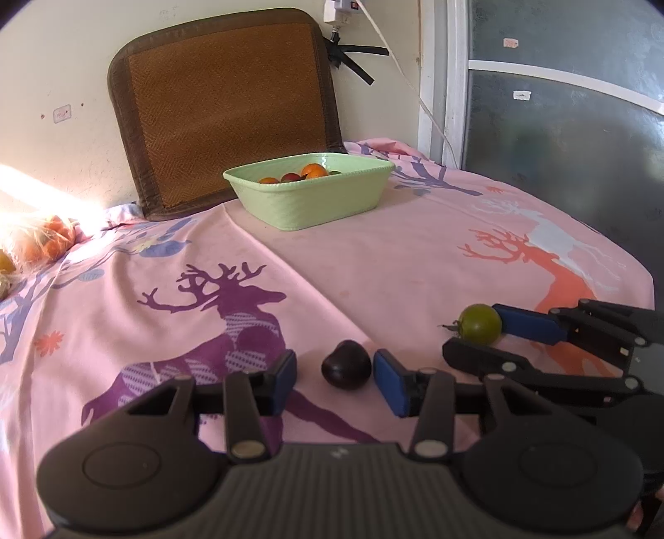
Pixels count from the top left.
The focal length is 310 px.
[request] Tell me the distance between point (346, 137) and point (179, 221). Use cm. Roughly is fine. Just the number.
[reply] 40
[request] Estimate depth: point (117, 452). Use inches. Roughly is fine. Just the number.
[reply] 2
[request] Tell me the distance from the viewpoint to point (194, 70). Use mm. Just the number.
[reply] 364
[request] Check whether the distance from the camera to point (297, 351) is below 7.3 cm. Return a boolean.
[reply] false
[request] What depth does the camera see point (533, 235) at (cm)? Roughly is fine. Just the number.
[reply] 31
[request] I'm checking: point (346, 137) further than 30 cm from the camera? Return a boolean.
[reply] true
